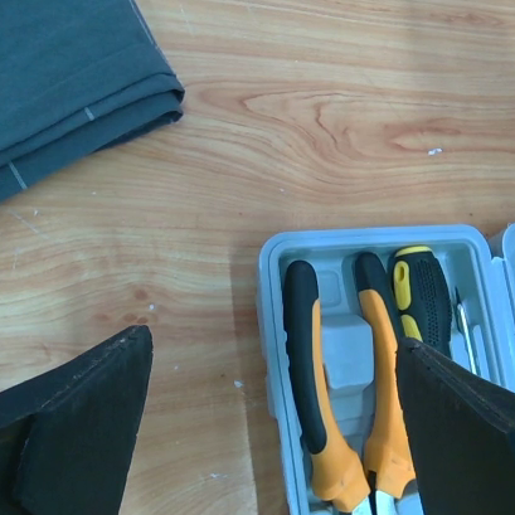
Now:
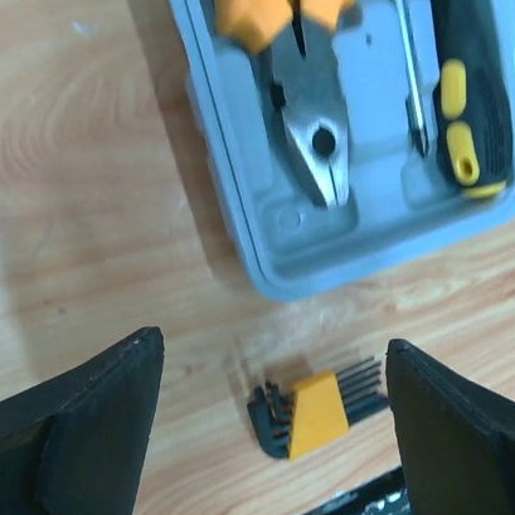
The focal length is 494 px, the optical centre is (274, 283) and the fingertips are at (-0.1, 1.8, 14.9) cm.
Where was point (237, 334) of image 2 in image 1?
out of view
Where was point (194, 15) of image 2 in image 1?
[298, 476]
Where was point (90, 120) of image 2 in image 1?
out of view
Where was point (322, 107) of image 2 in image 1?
out of view
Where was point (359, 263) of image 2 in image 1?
out of view
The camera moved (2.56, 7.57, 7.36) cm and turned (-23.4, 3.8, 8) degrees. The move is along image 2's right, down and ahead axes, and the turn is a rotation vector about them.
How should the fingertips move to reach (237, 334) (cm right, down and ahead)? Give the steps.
In image 1: out of view, so can't triangulate
Estimated depth ~ 18.4 cm
Right of the camera = (x - centre x) * depth / focal length = (237 - 274) * 18.4 / 494 = -1.4 cm
Down from the camera = (y - centre y) * depth / focal length = (334 - 283) * 18.4 / 494 = 1.9 cm
Offset = (right, down, depth) - fingertips = (-1.4, 1.9, 18.4) - (-0.1, 1.8, 14.9) = (-1.3, 0.1, 3.5) cm
Between the fingers? no
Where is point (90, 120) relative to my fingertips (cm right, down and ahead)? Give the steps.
In image 1: out of view, so can't triangulate
Estimated depth ~ 15.5 cm
Right of the camera ~ -5.9 cm
Down from the camera ~ -5.2 cm
Offset = (right, down, depth) - fingertips = (-5.9, -5.2, 15.5) - (-0.1, 1.8, 14.9) = (-5.8, -7.0, 0.6) cm
Between the fingers? no
